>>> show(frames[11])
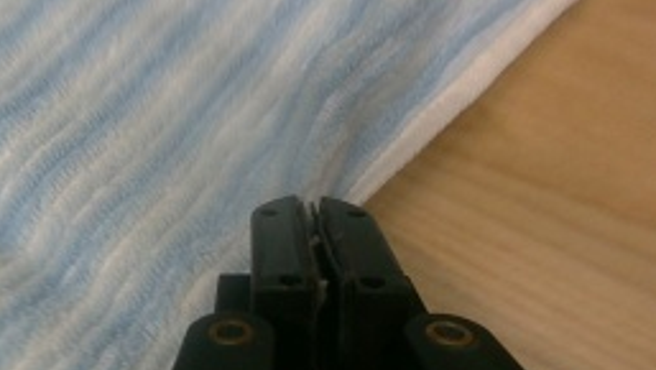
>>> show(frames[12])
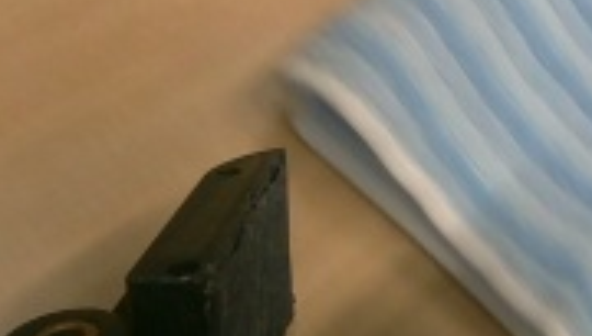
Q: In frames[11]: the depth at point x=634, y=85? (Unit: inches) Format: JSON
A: {"result_in": 6.1}
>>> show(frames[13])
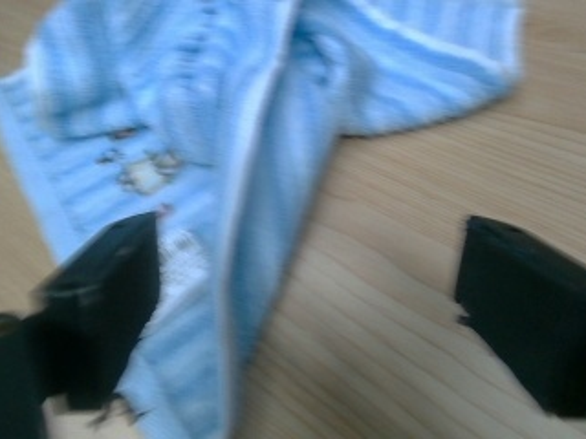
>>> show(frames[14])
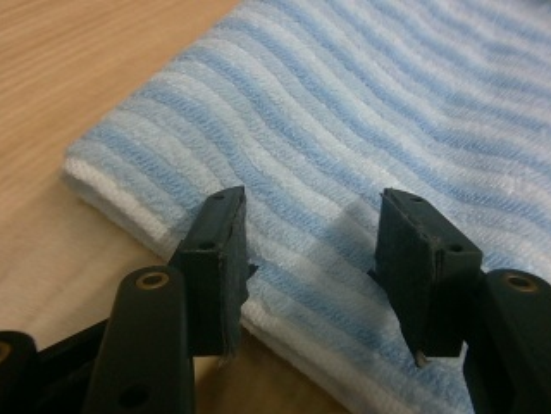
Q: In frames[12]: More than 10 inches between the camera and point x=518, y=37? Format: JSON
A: {"result": false}
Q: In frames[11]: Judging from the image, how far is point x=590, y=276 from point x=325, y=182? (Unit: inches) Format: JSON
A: {"result_in": 2.5}
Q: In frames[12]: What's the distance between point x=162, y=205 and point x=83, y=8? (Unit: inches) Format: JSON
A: {"result_in": 1.8}
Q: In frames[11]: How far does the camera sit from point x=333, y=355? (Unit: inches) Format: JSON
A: {"result_in": 3.2}
